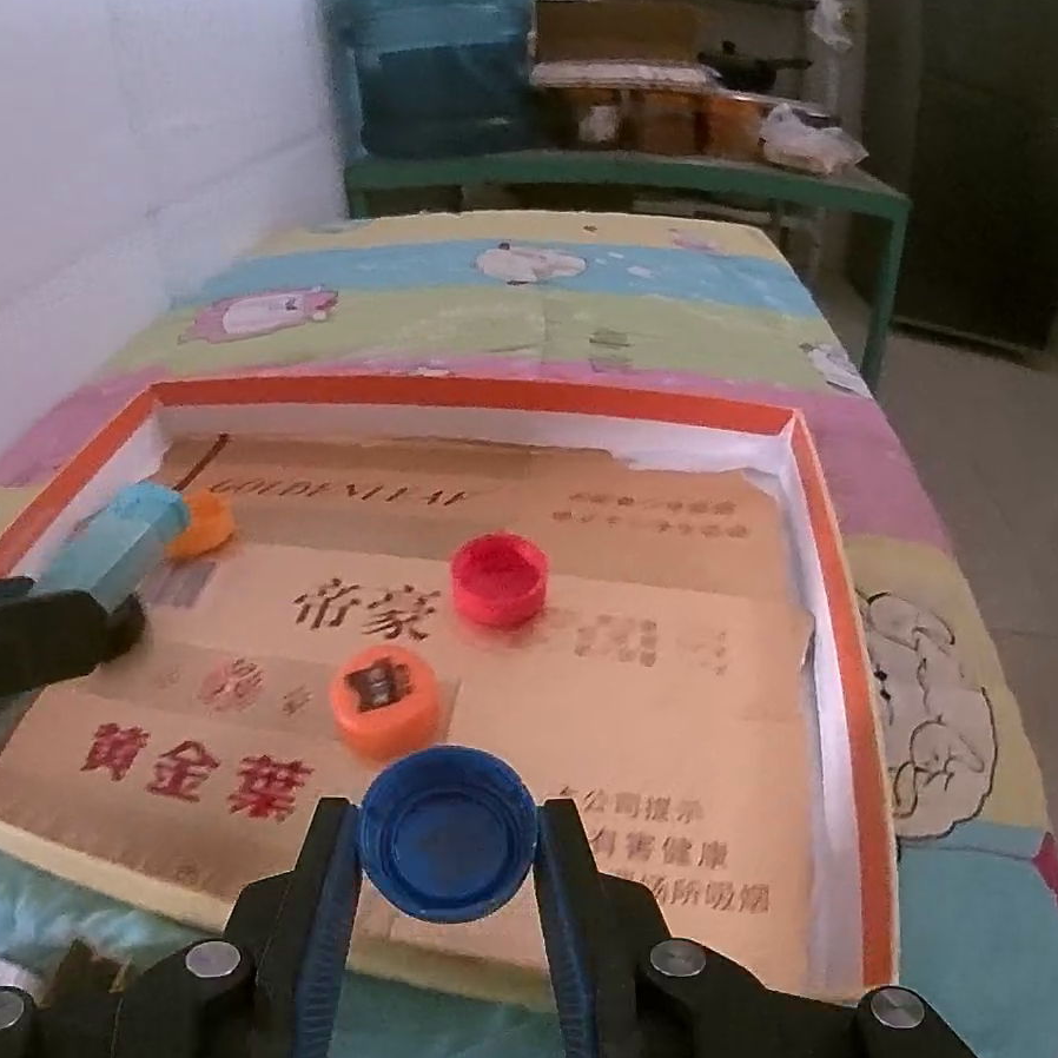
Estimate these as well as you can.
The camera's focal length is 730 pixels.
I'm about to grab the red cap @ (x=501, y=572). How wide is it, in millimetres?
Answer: 30 millimetres
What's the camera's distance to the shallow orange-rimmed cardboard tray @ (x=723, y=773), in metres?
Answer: 0.186 metres
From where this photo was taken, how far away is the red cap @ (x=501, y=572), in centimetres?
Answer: 22.8 centimetres
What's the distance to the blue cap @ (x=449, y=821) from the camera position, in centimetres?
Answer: 12.3 centimetres
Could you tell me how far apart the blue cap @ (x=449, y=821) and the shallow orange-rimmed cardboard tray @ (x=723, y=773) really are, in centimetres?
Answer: 9.8 centimetres
